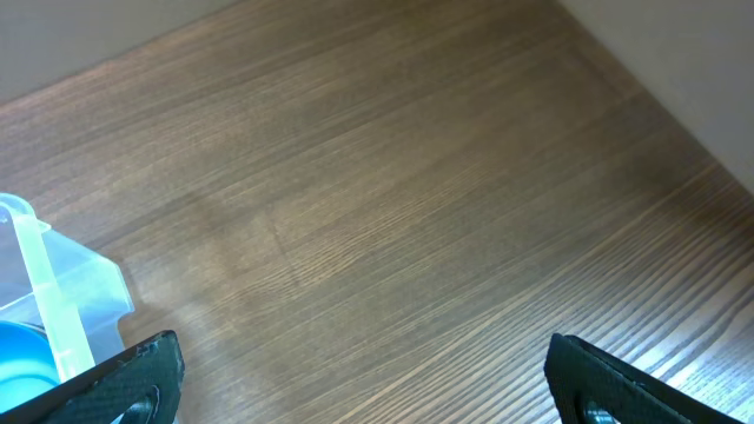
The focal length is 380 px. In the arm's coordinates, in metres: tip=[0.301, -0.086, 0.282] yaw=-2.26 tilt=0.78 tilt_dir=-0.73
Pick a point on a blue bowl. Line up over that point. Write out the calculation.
Blue bowl: at (30, 378)
Where the gripper would land: (362, 349)
Error right in the picture ~ -0.270 m
Error up in the picture ~ -0.024 m
Picture right, in the arm's axes = (cos(yaw), sin(yaw)) = (cos(-2.26), sin(-2.26)) = (-0.636, -0.772)
Picture up, in the arm's axes = (-sin(yaw), cos(yaw)) = (0.772, -0.636)
Move = error right * picture right + error up * picture up = -0.270 * (-0.636, -0.772) + (-0.024) * (0.772, -0.636) = (0.153, 0.224) m
Goal = tip + move = (0.301, -0.086) + (0.153, 0.224) = (0.454, 0.138) m
Length of the move = sqrt(0.153**2 + 0.224**2) = 0.271 m
Lined up before the move (within 0.02 m)? 0.271 >= 0.02, so no
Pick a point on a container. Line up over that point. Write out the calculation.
Container: at (64, 292)
Where the gripper would land: (362, 349)
Error right in the picture ~ -0.221 m
Error up in the picture ~ 0.037 m
Picture right, in the arm's axes = (cos(yaw), sin(yaw)) = (cos(-2.26), sin(-2.26)) = (-0.636, -0.772)
Picture up, in the arm's axes = (-sin(yaw), cos(yaw)) = (0.772, -0.636)
Move = error right * picture right + error up * picture up = -0.221 * (-0.636, -0.772) + 0.037 * (0.772, -0.636) = (0.169, 0.147) m
Goal = tip + move = (0.301, -0.086) + (0.169, 0.147) = (0.470, 0.061) m
Length of the move = sqrt(0.169**2 + 0.147**2) = 0.224 m
Lined up before the move (within 0.02 m)? 0.224 >= 0.02, so no
